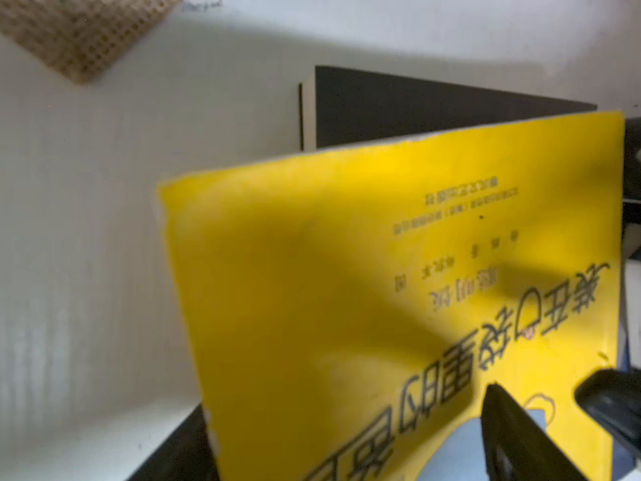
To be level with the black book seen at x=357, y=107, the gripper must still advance 1.9 inches.
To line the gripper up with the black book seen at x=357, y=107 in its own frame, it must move 2.7 inches up.
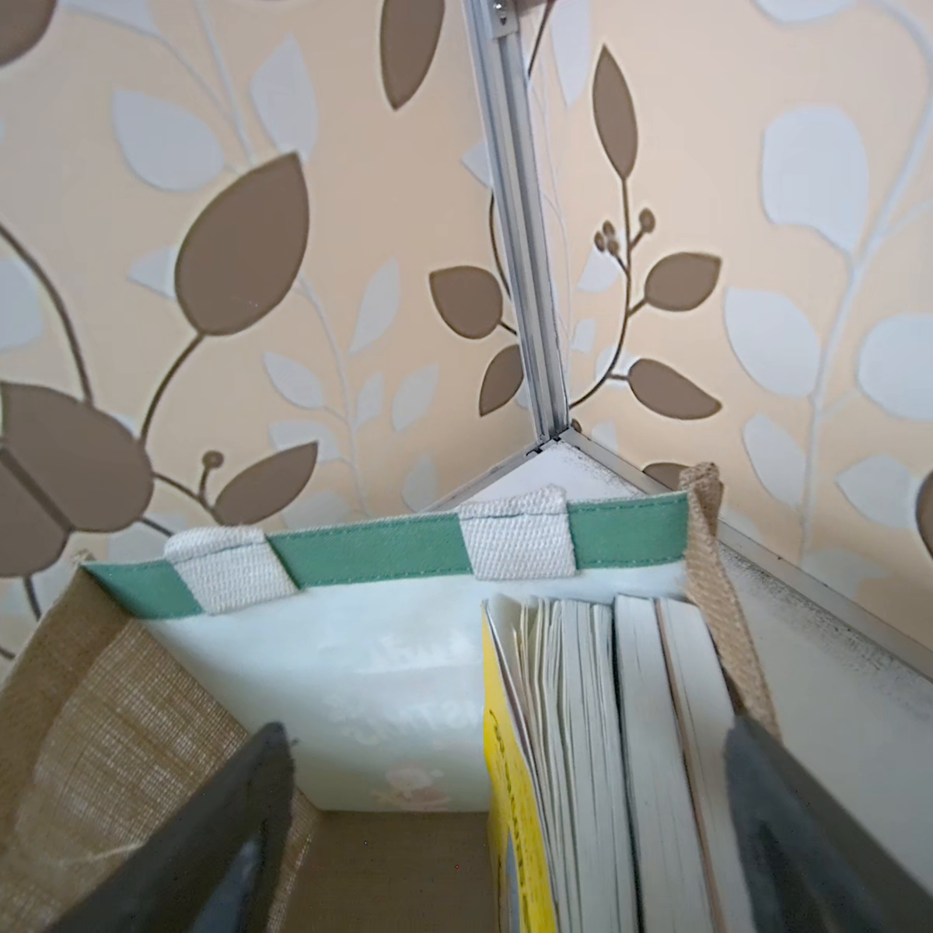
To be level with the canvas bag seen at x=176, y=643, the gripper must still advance 4.3 inches.
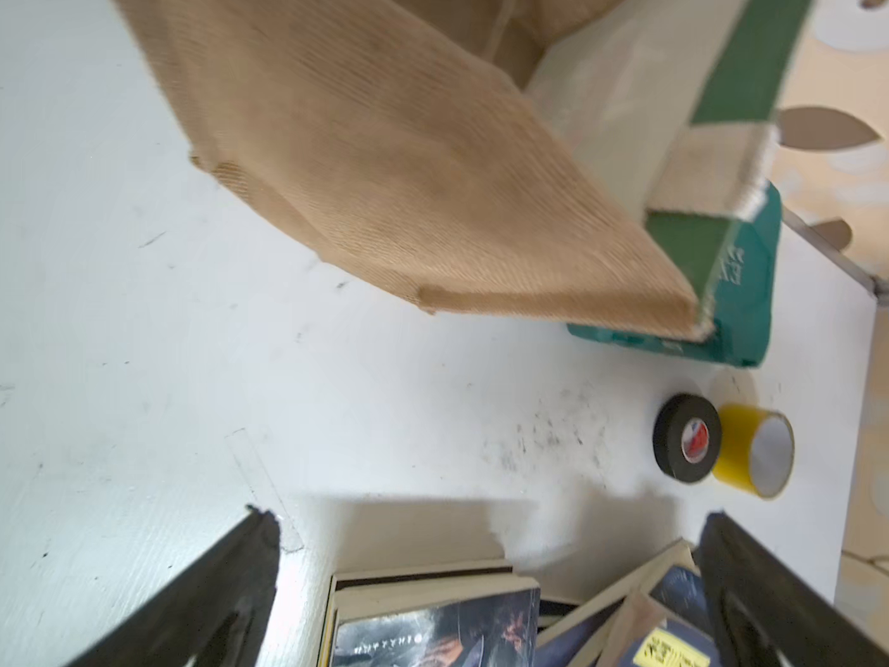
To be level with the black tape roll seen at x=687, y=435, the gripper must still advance 10.8 inches.
